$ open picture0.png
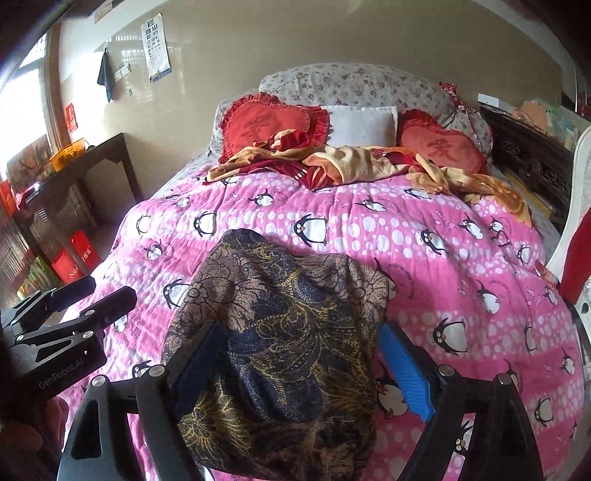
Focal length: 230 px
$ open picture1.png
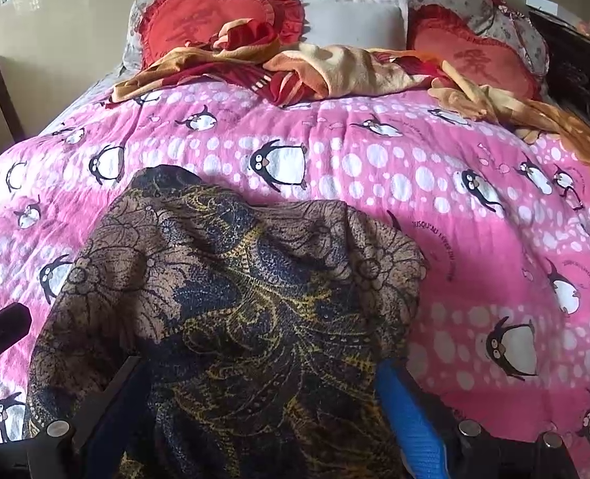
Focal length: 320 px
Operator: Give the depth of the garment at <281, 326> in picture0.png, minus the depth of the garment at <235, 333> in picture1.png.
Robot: 53 mm
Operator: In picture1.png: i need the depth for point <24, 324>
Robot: approximately 113 mm
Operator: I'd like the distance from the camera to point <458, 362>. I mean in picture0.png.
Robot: approximately 195 mm
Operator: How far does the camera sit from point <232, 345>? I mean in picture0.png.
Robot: approximately 211 mm
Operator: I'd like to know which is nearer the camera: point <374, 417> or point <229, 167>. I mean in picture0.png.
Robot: point <374, 417>
